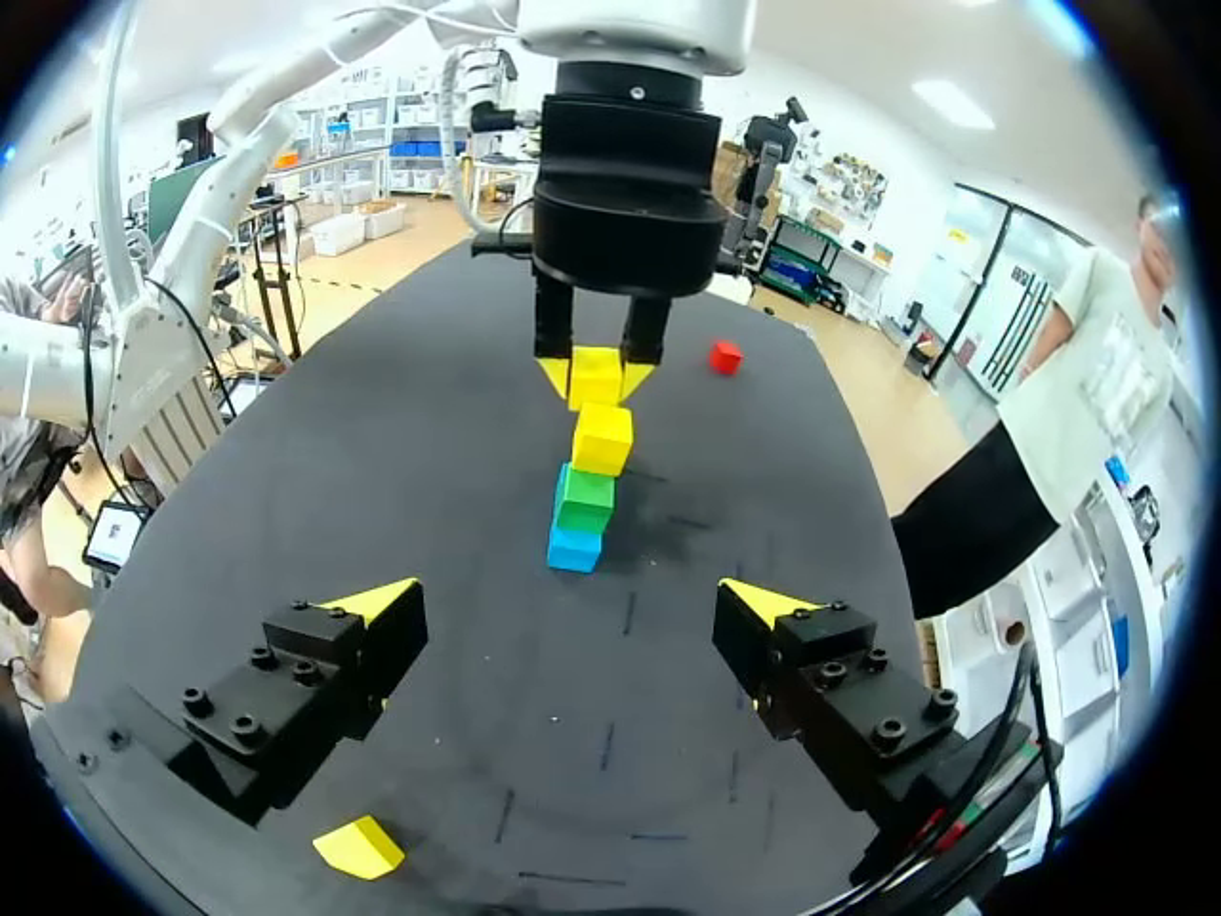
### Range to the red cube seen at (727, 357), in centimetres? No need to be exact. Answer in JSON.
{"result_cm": 46}

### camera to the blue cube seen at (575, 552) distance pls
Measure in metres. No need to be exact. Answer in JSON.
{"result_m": 0.25}

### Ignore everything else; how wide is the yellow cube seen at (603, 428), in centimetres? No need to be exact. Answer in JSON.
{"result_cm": 3}

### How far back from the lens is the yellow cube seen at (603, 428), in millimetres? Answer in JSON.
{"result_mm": 231}

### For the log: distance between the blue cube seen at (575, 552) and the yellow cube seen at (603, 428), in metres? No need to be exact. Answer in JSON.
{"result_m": 0.08}

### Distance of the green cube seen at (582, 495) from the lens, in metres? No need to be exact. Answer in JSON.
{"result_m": 0.23}

